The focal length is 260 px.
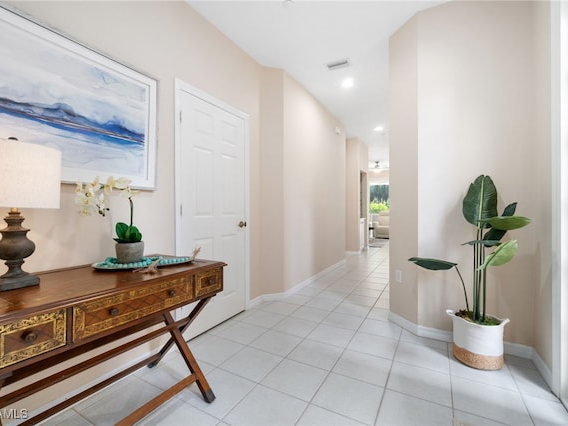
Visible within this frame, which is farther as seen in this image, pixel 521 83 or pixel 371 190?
pixel 371 190

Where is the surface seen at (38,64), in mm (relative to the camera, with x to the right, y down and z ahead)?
(-1339, -809, 1401)

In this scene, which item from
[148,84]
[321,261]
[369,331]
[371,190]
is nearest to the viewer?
[148,84]

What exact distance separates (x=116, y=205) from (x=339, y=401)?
1.91m

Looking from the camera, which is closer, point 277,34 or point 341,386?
point 341,386

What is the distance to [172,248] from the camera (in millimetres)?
2175

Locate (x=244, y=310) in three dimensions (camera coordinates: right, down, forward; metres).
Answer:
(-0.46, 1.12, 3.00)

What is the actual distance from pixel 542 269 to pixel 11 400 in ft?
9.87

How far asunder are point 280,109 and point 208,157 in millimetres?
1311

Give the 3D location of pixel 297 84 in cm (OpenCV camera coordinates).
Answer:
(19, -182, 372)

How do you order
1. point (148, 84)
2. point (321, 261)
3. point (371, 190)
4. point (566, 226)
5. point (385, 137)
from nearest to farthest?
point (566, 226) < point (148, 84) < point (321, 261) < point (385, 137) < point (371, 190)

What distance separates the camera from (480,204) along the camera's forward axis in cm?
201

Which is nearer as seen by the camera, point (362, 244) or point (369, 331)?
point (369, 331)

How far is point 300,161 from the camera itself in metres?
3.80

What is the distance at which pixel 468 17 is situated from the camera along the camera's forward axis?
7.27 ft

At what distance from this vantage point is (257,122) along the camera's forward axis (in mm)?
3248

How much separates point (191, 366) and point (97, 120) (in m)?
1.65

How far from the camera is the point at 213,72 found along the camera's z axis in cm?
258

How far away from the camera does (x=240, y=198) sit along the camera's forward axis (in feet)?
9.73

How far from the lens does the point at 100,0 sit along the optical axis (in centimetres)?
167

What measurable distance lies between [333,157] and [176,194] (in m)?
3.54

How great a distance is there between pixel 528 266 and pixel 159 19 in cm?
343

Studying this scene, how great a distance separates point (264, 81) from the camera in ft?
10.9
